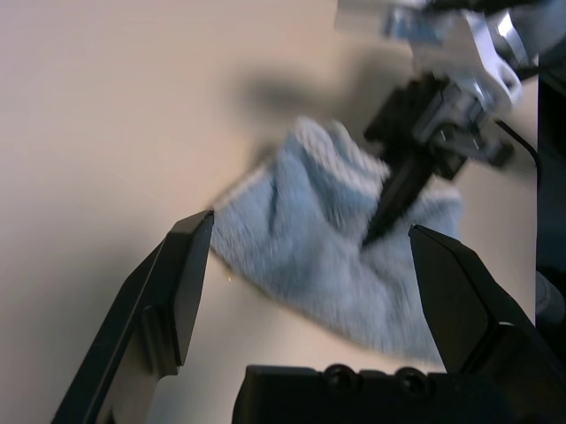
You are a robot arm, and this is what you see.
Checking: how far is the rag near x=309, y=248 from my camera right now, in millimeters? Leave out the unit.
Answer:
205
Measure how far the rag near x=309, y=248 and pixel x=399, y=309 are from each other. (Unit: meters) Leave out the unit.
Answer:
0.064
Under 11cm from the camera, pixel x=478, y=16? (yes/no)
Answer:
No.
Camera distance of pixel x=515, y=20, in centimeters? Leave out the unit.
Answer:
19.6
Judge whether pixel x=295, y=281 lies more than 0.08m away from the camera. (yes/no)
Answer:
Yes.
